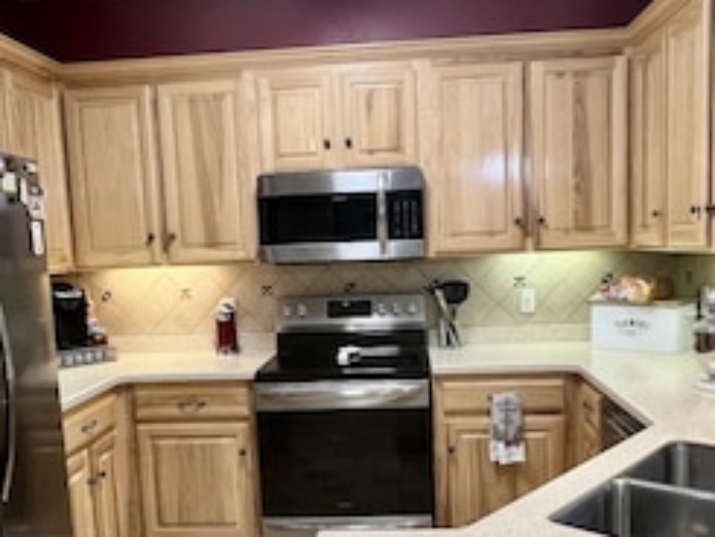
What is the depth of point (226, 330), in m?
3.754
